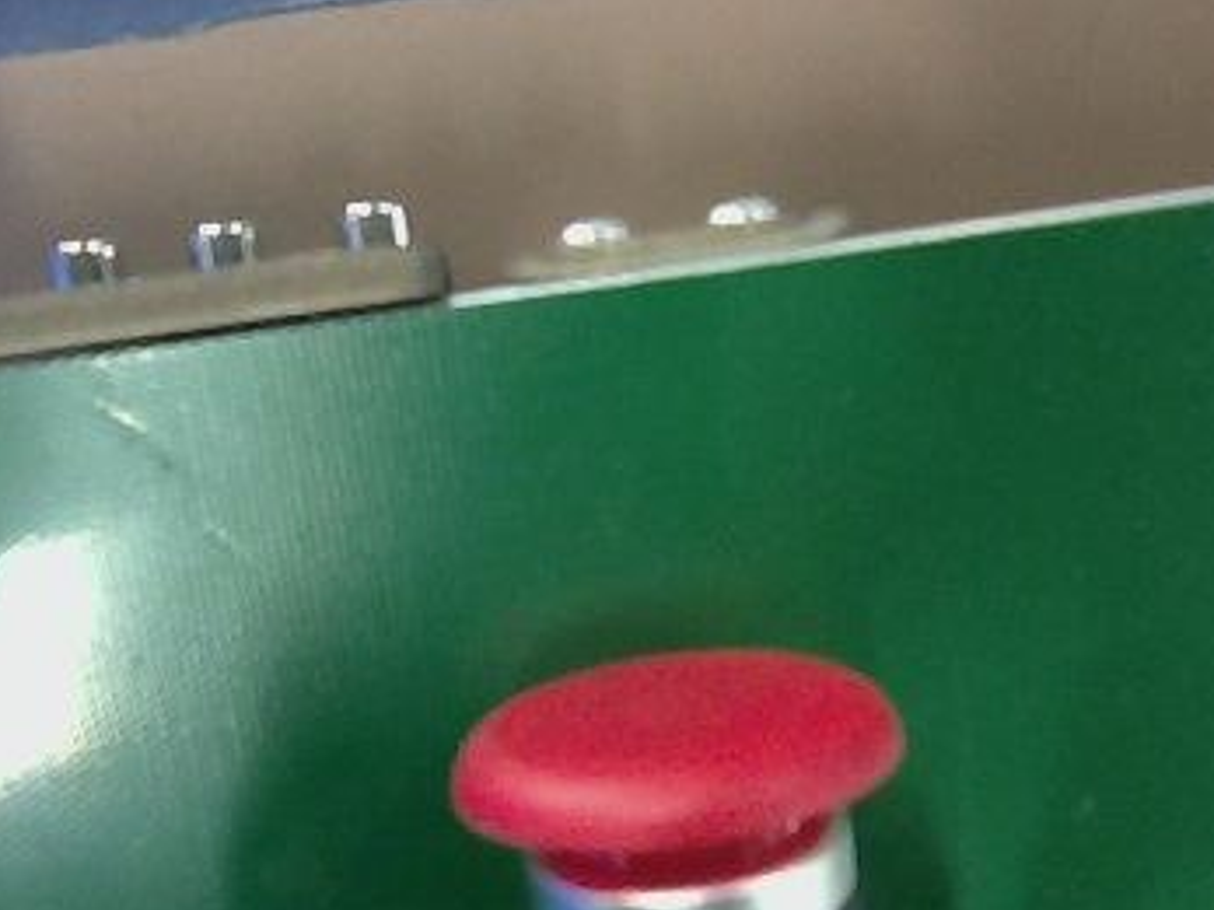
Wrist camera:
The red button length? A rough figure will do. Answer in a sentence.
The longest visible dimension of the red button is 0.04 metres.

